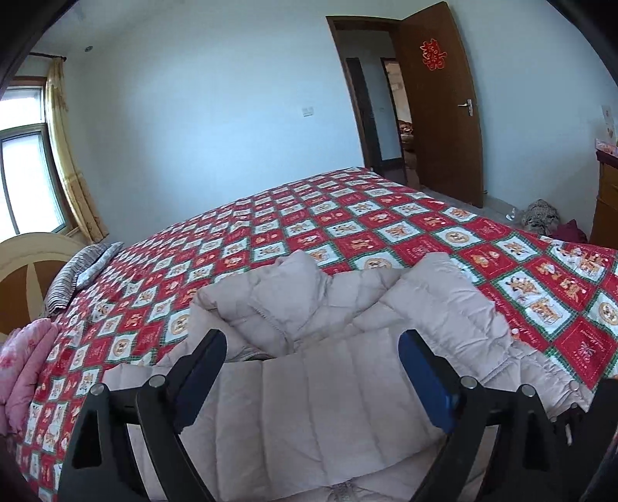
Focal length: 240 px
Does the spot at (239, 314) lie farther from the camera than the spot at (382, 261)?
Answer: No
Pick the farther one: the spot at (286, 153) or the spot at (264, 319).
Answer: spot at (286, 153)
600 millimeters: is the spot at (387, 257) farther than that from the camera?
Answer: No
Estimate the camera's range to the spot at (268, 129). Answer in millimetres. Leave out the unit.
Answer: 1830
